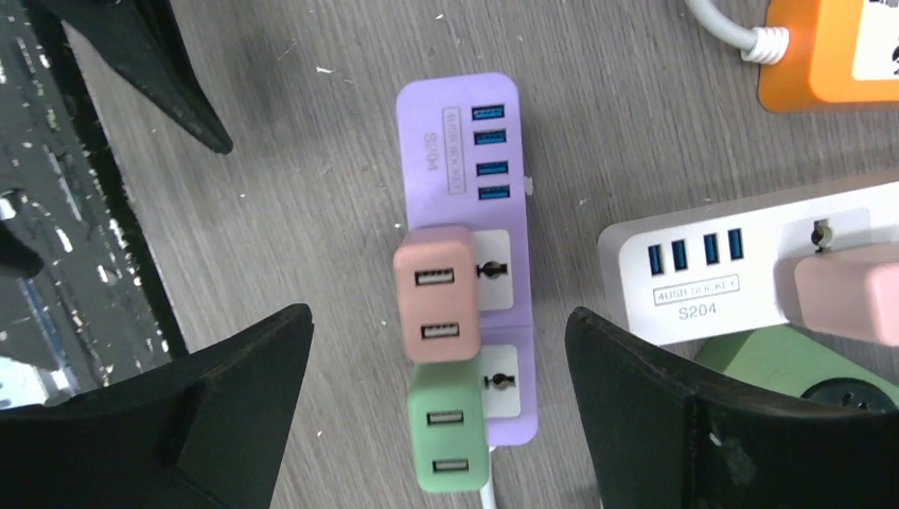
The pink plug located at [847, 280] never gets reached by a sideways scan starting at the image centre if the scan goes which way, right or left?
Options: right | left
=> left
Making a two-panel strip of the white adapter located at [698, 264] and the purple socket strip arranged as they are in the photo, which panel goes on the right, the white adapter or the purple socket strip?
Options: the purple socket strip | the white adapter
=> the white adapter
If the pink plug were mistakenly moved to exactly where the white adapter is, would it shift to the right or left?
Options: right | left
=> left
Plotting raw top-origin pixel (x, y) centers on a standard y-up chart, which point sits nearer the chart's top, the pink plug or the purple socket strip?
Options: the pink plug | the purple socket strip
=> the pink plug
